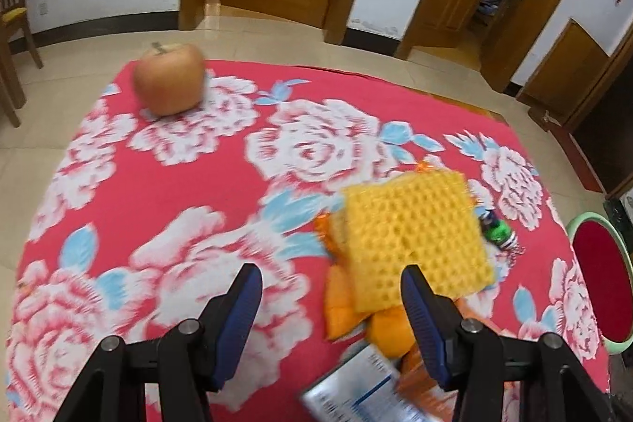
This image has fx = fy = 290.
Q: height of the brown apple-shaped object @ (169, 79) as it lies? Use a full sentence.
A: The brown apple-shaped object @ (169, 79) stands 5.9 cm high.
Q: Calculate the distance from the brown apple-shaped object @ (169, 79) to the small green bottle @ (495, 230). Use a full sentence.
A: The Euclidean distance from the brown apple-shaped object @ (169, 79) to the small green bottle @ (495, 230) measures 30.4 cm.
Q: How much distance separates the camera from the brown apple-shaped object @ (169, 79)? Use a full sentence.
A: The depth of the brown apple-shaped object @ (169, 79) is 19.3 cm.
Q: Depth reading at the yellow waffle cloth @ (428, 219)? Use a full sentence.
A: The depth of the yellow waffle cloth @ (428, 219) is 16.0 cm.
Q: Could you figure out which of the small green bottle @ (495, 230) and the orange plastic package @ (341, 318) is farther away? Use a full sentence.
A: For the small green bottle @ (495, 230) versus the orange plastic package @ (341, 318), the deeper object is the small green bottle.
